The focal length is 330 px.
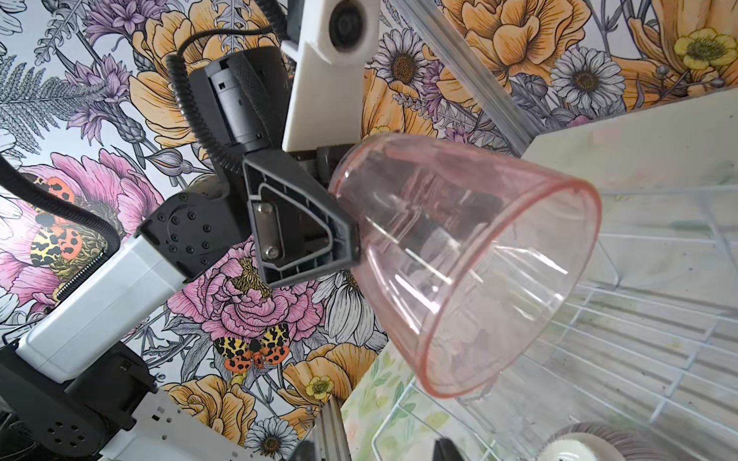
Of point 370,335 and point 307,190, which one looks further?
point 370,335

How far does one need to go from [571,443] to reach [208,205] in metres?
0.31

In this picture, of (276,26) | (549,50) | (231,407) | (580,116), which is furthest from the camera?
(231,407)

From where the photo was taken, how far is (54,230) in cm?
61.1

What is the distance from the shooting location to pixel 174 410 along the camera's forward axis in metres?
0.38

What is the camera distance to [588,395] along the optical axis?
31.3cm

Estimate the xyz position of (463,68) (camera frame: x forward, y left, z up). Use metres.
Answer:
(0.746, -0.201, 0.317)

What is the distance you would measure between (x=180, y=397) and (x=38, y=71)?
0.60m

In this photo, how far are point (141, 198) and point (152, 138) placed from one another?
106 millimetres

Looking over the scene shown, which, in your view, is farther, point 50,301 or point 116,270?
point 50,301

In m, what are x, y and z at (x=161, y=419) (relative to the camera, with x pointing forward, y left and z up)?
(0.356, 0.233, -0.198)

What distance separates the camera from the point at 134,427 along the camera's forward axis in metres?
0.33

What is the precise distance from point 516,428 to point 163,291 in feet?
1.25

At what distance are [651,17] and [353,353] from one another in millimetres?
728

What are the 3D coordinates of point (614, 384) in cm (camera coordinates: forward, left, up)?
(30.2, -23.4, -13.8)

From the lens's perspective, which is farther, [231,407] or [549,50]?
[231,407]

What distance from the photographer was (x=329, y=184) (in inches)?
6.92

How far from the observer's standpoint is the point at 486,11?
63.0cm

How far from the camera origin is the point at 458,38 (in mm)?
720

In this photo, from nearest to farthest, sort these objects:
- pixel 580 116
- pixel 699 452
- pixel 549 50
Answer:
pixel 699 452
pixel 549 50
pixel 580 116

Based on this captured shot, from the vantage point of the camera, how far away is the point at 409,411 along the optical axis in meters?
0.50

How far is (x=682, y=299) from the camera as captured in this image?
0.31 metres

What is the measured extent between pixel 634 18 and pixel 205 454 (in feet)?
2.44
